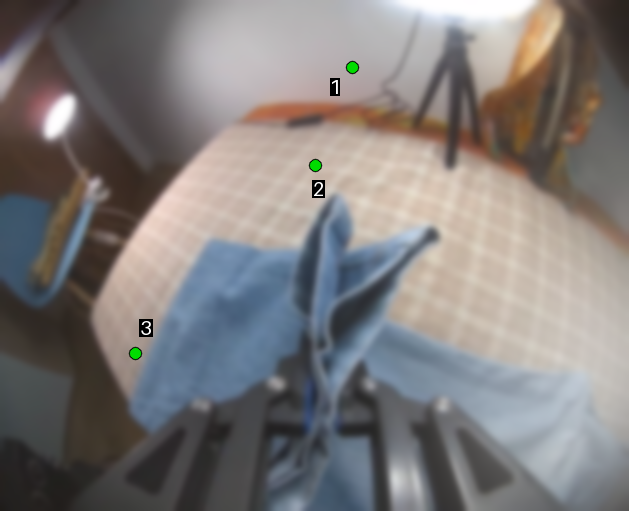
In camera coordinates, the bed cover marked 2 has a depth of 0.324 m.
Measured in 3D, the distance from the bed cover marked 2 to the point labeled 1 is 0.222 m.
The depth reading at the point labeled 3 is 0.262 m.
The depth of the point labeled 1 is 0.315 m.
